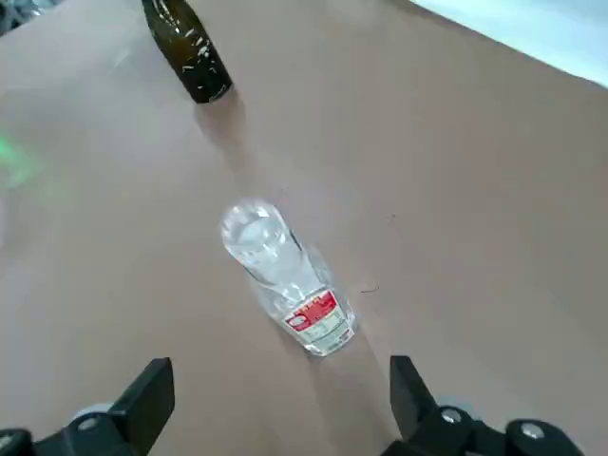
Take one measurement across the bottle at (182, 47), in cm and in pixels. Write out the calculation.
Real size: about 8.0 cm
Endpoints: (166, 57), (206, 34)
Apparent size = sqrt((206 - 166)^2 + (57 - 34)^2) = 46 px
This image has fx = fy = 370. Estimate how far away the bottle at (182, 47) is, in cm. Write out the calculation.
Depth = focal length * real size / apparent size = 370 * 8.0 / 46 = 64.3 cm
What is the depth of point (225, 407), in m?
0.369
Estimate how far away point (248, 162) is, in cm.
56.5
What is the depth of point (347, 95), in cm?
58.5
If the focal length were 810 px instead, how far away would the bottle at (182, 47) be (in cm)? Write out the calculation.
Depth = focal length * real size / apparent size = 810 * 8.0 / 46 = 140.9 cm
